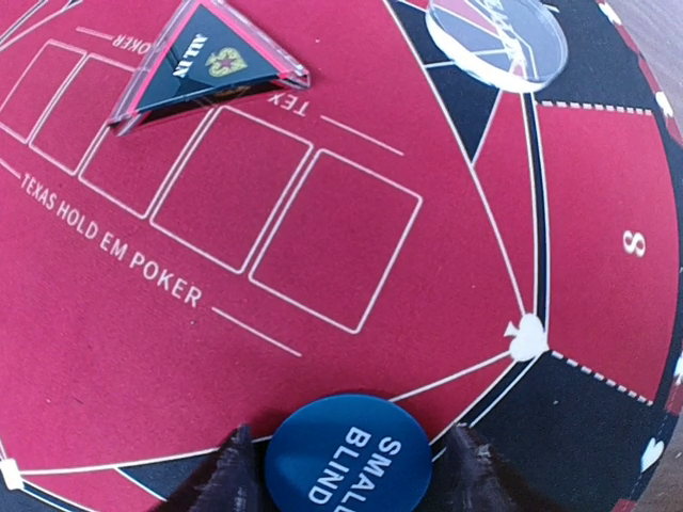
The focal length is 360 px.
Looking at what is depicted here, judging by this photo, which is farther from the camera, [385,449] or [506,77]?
[506,77]

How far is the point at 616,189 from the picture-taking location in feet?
0.38

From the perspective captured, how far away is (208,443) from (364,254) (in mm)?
74

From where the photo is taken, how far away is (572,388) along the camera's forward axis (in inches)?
4.02

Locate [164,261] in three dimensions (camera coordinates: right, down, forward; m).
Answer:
(-0.055, 0.003, 0.100)

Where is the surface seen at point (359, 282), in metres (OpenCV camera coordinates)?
(0.003, 0.008, 0.103)

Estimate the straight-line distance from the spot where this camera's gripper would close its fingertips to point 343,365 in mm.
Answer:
24

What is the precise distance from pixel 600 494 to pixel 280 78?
0.639 feet

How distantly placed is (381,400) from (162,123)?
111mm

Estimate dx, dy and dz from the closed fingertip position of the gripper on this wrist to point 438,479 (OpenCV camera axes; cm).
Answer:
(2.7, 1.6, 0.3)

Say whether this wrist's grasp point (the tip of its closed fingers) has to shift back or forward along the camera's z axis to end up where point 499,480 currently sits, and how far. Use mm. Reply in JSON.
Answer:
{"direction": "back", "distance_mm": 31}

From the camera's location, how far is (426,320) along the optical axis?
103mm

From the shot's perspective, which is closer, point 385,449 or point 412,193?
point 385,449

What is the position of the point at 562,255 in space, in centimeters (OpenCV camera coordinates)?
(7.4, 0.1, 10.9)

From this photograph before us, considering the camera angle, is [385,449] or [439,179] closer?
[385,449]

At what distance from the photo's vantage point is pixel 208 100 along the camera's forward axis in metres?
0.11

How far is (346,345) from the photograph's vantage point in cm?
10.0

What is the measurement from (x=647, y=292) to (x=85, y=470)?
22.0cm

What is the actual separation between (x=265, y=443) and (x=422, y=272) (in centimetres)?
6.8

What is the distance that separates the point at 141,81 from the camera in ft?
0.34

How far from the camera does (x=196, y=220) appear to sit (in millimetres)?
102

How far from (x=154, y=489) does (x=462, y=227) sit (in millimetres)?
130

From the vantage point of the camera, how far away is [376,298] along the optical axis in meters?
0.10

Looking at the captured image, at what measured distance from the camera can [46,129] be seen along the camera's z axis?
0.10 meters

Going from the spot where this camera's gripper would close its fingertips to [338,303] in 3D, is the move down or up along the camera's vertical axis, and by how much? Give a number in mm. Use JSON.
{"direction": "up", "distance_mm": 40}
